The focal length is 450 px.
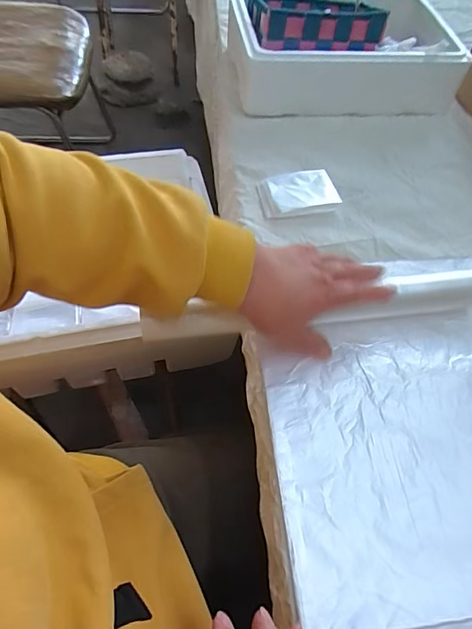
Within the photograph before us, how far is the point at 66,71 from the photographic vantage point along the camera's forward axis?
102.3 cm

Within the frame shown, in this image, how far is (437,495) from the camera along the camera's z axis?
1.233 feet

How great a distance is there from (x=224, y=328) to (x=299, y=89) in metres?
0.40

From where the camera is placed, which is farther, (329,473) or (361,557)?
(329,473)

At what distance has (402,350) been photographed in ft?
1.48

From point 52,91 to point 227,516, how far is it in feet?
3.13

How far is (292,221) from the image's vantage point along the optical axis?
21.64 inches

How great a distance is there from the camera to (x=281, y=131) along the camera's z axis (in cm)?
65.1

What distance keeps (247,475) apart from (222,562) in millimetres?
92

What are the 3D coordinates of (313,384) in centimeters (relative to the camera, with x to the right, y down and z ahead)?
(7.4, 6.7, 42.4)

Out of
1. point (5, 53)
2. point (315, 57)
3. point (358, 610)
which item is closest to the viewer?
point (358, 610)

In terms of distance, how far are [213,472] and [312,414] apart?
15.5cm

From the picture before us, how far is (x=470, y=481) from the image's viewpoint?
1.256ft

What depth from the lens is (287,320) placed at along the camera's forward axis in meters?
0.41

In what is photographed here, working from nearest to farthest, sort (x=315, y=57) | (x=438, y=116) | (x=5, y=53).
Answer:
(x=315, y=57) → (x=438, y=116) → (x=5, y=53)

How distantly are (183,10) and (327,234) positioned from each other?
1752 mm

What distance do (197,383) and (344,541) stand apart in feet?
2.21

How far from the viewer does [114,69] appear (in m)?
1.50

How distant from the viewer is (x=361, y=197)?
0.58 metres

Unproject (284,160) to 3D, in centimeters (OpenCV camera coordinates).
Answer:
(6.4, -20.5, 60.9)

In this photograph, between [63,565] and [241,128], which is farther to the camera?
[241,128]

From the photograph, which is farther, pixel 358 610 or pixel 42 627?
pixel 358 610

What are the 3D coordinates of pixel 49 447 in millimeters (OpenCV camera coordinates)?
(-112, 80, 265)
